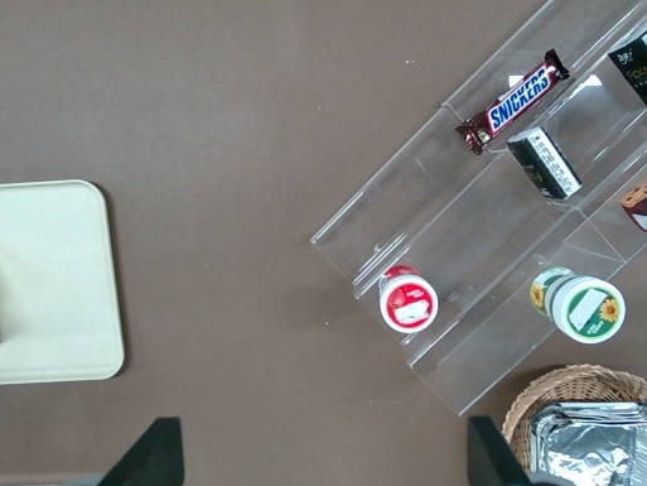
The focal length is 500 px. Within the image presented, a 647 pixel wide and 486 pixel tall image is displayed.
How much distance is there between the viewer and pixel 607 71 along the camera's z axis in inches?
21.49

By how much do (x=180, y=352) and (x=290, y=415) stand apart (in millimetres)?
160

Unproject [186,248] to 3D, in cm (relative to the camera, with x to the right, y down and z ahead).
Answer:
(-16.7, 0.6, 62.6)

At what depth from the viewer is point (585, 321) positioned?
0.377m

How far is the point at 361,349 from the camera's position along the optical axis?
62.6 centimetres

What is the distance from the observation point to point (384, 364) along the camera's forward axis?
2.057 feet

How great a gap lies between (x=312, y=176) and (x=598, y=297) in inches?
13.51

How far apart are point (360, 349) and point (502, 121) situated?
1.044ft

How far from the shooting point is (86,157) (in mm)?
619

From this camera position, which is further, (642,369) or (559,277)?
(642,369)

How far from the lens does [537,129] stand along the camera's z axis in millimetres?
417

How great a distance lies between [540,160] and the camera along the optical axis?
0.420m

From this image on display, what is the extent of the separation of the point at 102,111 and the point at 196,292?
23.8cm

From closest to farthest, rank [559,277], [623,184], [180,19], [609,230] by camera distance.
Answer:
[559,277]
[623,184]
[609,230]
[180,19]

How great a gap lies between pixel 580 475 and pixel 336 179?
1.512ft

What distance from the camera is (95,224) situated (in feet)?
2.055

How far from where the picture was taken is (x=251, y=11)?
22.93 inches

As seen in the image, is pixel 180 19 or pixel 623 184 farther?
pixel 180 19

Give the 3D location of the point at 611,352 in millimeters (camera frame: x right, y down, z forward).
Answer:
(359, 137, 603)

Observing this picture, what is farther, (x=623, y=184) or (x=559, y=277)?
(x=623, y=184)

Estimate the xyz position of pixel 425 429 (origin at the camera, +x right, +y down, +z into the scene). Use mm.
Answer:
(131, 240, 634)

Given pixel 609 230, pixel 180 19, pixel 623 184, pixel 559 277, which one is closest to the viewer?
pixel 559 277

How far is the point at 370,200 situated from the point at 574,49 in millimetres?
286
